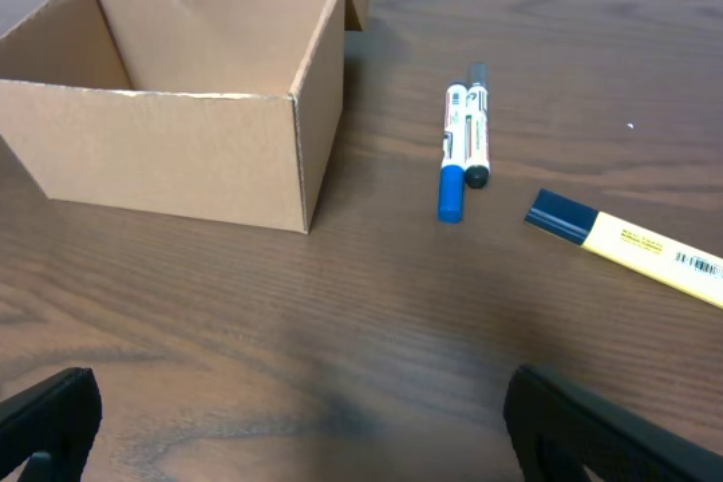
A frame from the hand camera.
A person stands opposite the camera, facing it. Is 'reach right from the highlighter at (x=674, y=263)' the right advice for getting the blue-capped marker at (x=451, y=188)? Yes
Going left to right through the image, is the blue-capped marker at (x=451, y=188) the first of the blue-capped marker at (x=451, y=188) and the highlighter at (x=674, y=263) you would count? Yes
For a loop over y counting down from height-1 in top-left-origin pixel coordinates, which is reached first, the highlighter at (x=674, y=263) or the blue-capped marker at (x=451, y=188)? The highlighter
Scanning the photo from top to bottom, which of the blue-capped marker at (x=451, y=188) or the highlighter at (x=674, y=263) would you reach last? The highlighter
